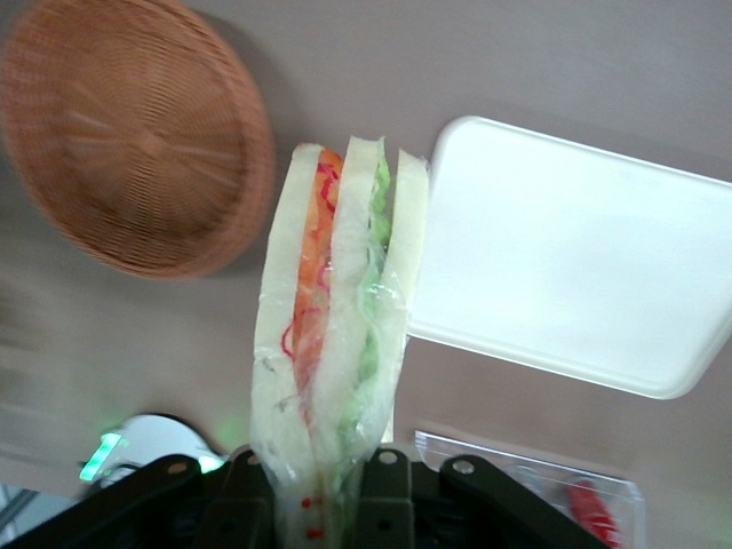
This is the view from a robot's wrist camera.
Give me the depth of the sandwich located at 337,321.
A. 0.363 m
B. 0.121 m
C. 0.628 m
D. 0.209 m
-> B. 0.121 m
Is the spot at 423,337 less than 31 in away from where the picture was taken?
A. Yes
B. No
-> A. Yes
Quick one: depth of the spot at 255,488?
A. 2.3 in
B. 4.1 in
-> B. 4.1 in
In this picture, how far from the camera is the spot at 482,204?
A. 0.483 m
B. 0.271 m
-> A. 0.483 m
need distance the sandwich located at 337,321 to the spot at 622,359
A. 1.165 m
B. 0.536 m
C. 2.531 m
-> B. 0.536 m
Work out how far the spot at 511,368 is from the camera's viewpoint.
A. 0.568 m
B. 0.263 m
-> A. 0.568 m
